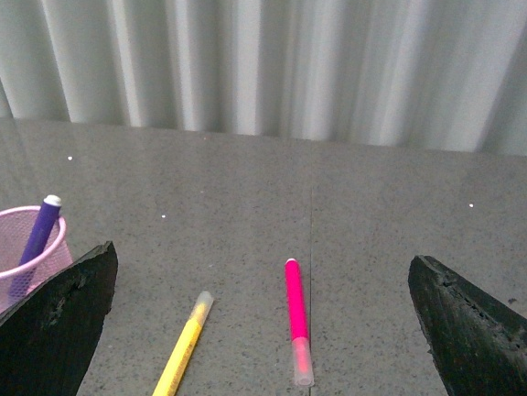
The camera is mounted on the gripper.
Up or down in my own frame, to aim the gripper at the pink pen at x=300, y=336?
Shift down.
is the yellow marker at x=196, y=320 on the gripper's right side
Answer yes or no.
No
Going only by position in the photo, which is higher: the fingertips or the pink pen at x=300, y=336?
In the photo, the fingertips appear higher than the pink pen at x=300, y=336.
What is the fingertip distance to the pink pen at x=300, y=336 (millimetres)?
It's 255 mm.
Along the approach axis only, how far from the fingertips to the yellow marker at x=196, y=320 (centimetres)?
14.9 cm along the approach axis.
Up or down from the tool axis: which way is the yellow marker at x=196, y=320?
Move the gripper down.
